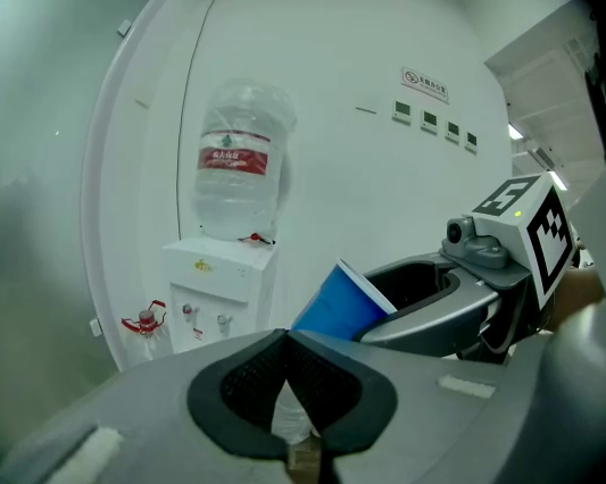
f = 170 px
Depth-wise, the spot at (364, 265) exceeds the spot at (378, 326) by 579 millimetres.
Depth-wise, the spot at (360, 223) exceeds the spot at (381, 322) by 550 millimetres.
Depth-wise, the spot at (324, 223) exceeds the spot at (214, 232) by 209 millimetres.
The distance separating the spot at (214, 232) and the spot at (378, 326) is roughly 453 millimetres.
Along the camera's viewing axis, the spot at (356, 183) is 620 millimetres out.
Measured in 3D, the distance from the spot at (381, 322) to the spot at (324, 223) is 560 millimetres.
